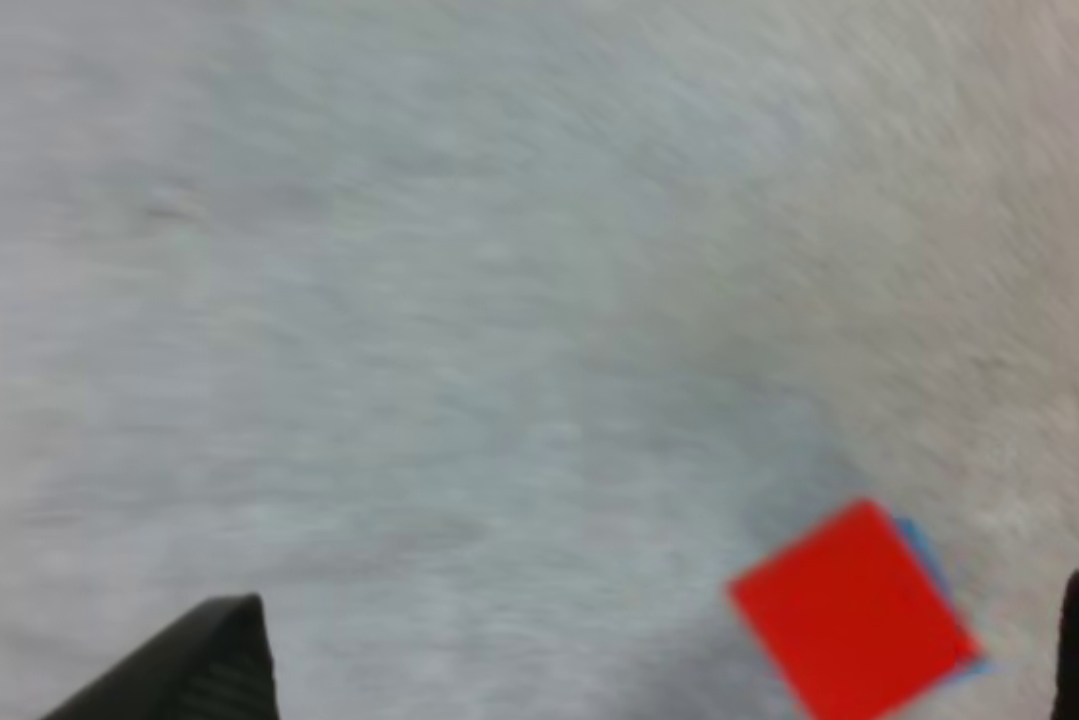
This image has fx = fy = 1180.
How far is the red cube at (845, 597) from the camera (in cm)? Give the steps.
True span ≈ 3.9 cm
Endpoints: (804, 535), (913, 698)
Span in the image = √((913 − 804)² + (698 − 535)²) = 196 px
Depth = focal length × true span ÷ span in the image = 1180 × 3.9 ÷ 196 = 23.5 cm
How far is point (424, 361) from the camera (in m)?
0.317
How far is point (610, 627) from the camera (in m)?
0.310
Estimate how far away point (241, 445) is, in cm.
31.6
